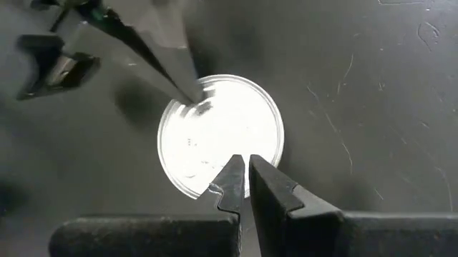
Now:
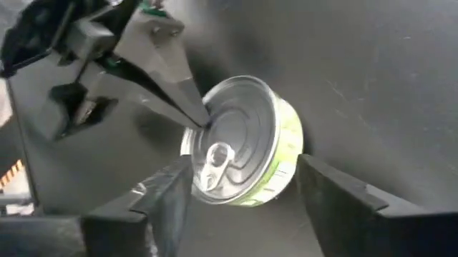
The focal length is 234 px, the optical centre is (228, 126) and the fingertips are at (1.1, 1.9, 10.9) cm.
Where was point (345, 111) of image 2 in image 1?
[317, 112]
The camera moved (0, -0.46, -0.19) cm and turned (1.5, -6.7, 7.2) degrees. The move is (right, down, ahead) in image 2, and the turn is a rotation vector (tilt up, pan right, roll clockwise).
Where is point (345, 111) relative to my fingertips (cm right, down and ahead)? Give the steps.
In image 1: (317, 112)
Lens distortion: small
With the camera's turn undone = (317, 112) rotated by (-1.5, 6.7, -7.2) degrees = (347, 104)
Disparity in y = 104 - 111 = -7 px, too small to triangulate
Estimated depth ~ 16.4 cm
Right of the camera = (x - centre x) * depth / focal length = (345 - 228) * 16.4 / 234 = 8.2 cm
Down from the camera = (y - centre y) * depth / focal length = (111 - 126) * 16.4 / 234 = -1.1 cm
Offset = (right, down, depth) - fingertips = (8.2, -1.1, 16.4) - (1.1, 1.9, 10.9) = (7.1, -3.0, 5.5) cm
If I closed now, would that point be between the fingertips? no
